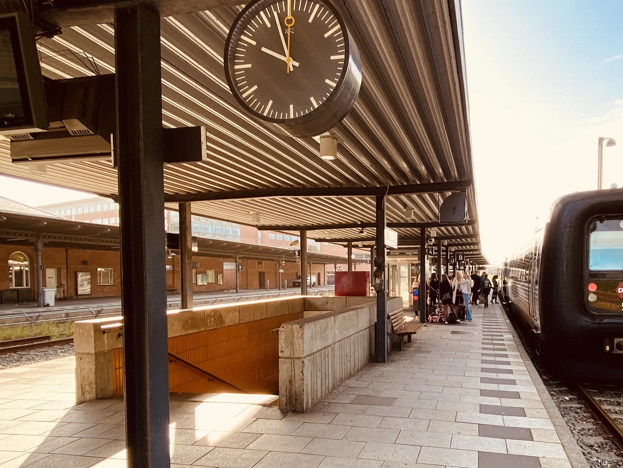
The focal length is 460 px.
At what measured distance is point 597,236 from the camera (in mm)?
6316

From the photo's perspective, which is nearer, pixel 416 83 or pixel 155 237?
pixel 155 237

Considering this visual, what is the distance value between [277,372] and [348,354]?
10.0 feet

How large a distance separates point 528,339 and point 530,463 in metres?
9.76

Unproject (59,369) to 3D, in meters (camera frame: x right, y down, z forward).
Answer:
(-4.67, 2.68, 9.67)

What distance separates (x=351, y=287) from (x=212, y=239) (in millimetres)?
18889

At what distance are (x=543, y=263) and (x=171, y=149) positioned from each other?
220 inches

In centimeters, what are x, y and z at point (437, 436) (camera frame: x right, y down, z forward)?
(135, 216, 456)

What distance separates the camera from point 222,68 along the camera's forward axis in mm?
5451

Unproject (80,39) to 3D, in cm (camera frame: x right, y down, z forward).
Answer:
(-196, -167, 486)

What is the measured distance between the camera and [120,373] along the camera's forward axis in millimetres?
6904

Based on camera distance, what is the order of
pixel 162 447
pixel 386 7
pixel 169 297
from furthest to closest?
1. pixel 169 297
2. pixel 386 7
3. pixel 162 447

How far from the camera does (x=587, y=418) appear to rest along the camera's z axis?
5.46 metres

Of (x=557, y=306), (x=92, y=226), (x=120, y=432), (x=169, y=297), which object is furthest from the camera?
(x=169, y=297)

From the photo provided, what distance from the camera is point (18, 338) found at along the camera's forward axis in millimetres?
15196

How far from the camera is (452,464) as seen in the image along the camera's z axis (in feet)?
12.5

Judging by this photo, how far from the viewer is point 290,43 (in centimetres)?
293

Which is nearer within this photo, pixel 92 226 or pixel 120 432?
pixel 120 432

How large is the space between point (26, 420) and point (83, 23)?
4736 millimetres

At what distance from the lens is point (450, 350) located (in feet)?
33.8

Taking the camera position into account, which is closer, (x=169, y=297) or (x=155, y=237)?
(x=155, y=237)

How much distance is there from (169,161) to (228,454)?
2.84m

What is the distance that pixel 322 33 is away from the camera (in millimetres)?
2813
